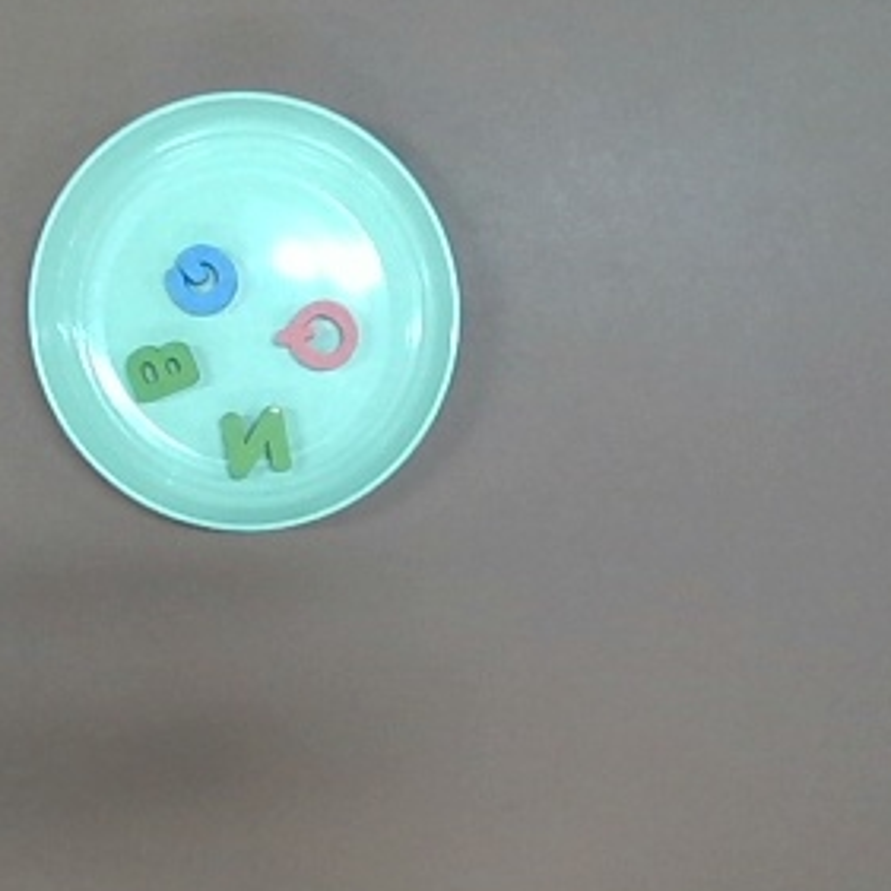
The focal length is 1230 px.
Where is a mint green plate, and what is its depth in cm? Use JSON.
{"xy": [255, 410], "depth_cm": 59.0}
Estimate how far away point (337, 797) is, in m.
0.63
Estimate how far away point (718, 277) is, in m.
0.58
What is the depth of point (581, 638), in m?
0.61
